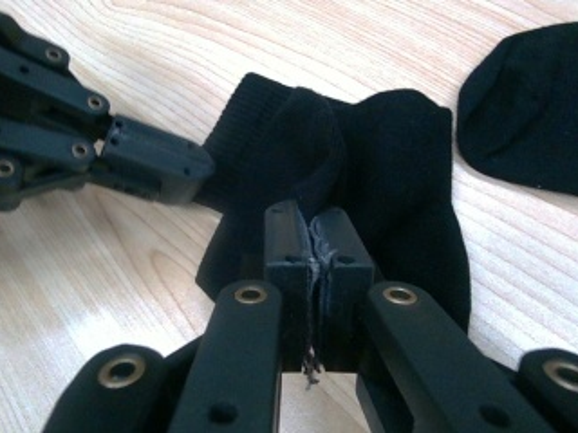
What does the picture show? Two black robot grippers are over dark fabric items that look like socks on a light wood-grain surface.
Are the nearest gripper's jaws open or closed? Closed, or nearly so
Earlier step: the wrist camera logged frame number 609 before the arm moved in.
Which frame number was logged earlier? Frame 609
Which one is closer up, the surface at (517, 55) or the sock at (351, 170)? sock at (351, 170)
Say the depth of the surface at (259, 383). (Unit: inches) Number only. 2.0
